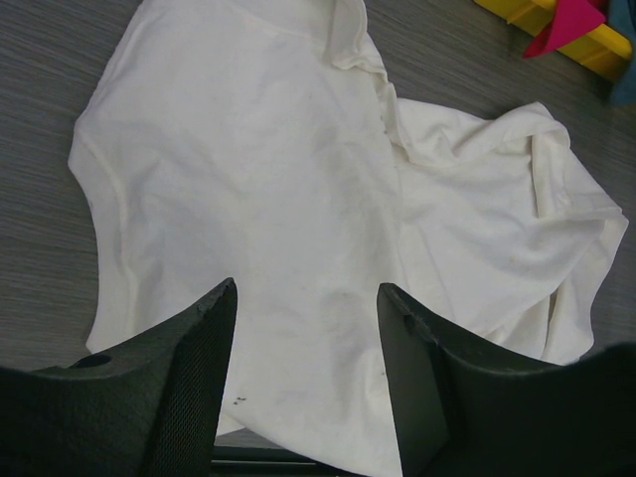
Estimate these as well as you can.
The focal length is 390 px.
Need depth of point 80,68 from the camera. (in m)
~0.289 meters.

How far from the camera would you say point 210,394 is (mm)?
~108 millimeters.

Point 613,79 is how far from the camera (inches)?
~20.0 inches.

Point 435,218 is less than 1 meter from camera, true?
Yes.

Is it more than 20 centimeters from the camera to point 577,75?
Yes.

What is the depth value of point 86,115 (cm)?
~28.6 centimeters.

